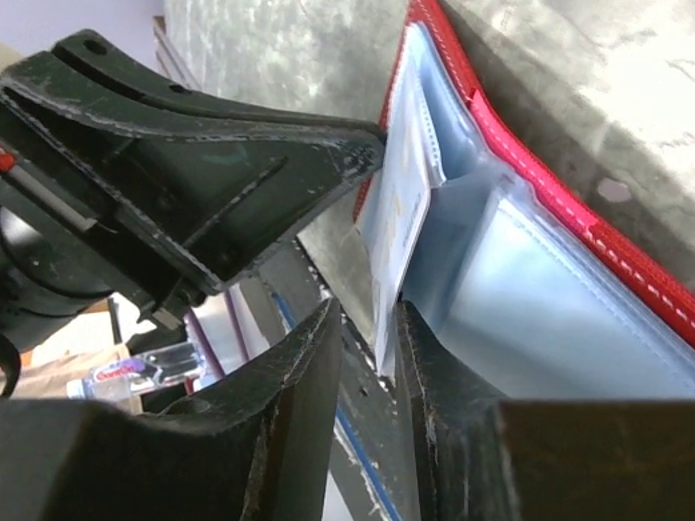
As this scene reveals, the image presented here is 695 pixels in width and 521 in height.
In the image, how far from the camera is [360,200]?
218mm

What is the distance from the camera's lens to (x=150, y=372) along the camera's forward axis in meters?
0.771

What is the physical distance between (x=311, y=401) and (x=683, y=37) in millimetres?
101

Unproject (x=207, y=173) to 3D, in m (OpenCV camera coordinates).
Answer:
(-0.050, -0.031, 0.192)

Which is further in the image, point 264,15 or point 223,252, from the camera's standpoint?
point 264,15

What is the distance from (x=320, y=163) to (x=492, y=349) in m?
0.090

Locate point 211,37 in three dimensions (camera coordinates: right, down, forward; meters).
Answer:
(-0.107, -0.176, 0.416)

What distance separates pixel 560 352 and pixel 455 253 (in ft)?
0.128

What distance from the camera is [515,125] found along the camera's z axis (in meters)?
0.134

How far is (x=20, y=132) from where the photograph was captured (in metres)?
0.170

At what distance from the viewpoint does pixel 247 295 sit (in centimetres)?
44.9

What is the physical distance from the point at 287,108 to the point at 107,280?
0.465 feet

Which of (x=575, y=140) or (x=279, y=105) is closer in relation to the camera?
(x=575, y=140)

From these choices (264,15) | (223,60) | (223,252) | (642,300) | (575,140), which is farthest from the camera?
(223,60)

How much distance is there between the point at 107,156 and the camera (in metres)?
0.183

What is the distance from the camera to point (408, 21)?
0.162 meters

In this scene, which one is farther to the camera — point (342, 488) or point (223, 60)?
point (223, 60)

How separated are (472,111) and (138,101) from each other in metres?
0.123

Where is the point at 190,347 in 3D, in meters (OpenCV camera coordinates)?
(-0.236, 0.130, 0.813)

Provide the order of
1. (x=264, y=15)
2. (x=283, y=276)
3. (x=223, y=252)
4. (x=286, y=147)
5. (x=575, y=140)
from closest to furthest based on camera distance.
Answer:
(x=575, y=140)
(x=286, y=147)
(x=223, y=252)
(x=264, y=15)
(x=283, y=276)

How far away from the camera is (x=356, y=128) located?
0.181 m

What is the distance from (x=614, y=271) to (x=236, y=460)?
0.080 m

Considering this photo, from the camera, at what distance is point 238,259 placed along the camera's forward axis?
0.205 metres
